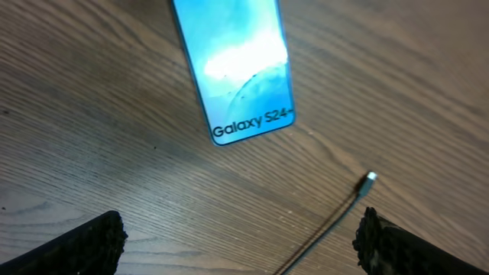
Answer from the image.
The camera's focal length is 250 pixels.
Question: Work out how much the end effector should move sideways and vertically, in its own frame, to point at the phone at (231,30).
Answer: 0.01 m to the left / 0.06 m up

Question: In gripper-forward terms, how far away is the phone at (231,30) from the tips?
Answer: 0.13 m

